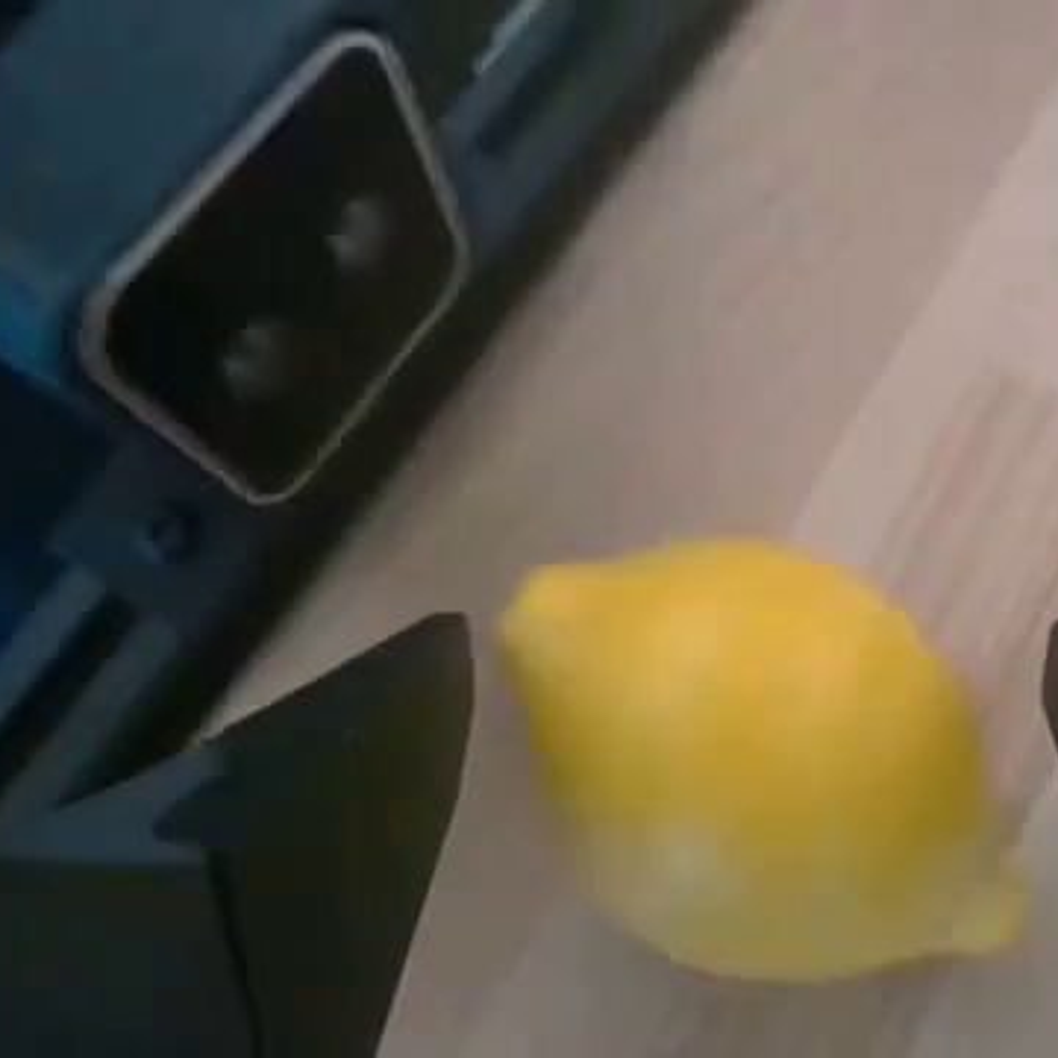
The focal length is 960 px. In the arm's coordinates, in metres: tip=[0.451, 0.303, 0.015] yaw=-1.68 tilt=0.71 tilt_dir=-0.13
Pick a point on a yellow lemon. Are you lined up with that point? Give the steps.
Yellow lemon: at (759, 747)
Spot straight below the gripper: (764, 692)
Error right in the picture: about -0.003 m
Error up in the picture: about -0.008 m
Picture right, in the arm's axes = (cos(yaw), sin(yaw)) = (cos(-1.68), sin(-1.68)) = (-0.109, -0.994)
Picture up, in the arm's axes = (-sin(yaw), cos(yaw)) = (0.994, -0.109)
Move = error right * picture right + error up * picture up = -0.003 * (-0.109, -0.994) + (-0.008) * (0.994, -0.109) = (-0.008, 0.004) m
New position = tip + move = (0.451, 0.303) + (-0.008, 0.004) = (0.443, 0.307) m
Distance to move = sqrt((-0.008)^2 + 0.004^2) = 0.009 m
Lined up (within 0.02 m)? 0.009 < 0.02, so yes
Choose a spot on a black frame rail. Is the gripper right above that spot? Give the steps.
Black frame rail: at (518, 213)
Spot straight below the gripper: (764, 692)
Error right in the picture: about -0.033 m
Error up in the picture: about 0.070 m
Picture right, in the arm's axes = (cos(yaw), sin(yaw)) = (cos(-1.68), sin(-1.68)) = (-0.109, -0.994)
Picture up, in the arm's axes = (-sin(yaw), cos(yaw)) = (0.994, -0.109)
Move = error right * picture right + error up * picture up = -0.033 * (-0.109, -0.994) + 0.070 * (0.994, -0.109) = (0.073, 0.025) m
New position = tip + move = (0.451, 0.303) + (0.073, 0.025) = (0.524, 0.328) m
Distance to move = sqrt(0.073^2 + 0.025^2) = 0.077 m
Lined up (within 0.02 m)? 0.077 >= 0.02, so no
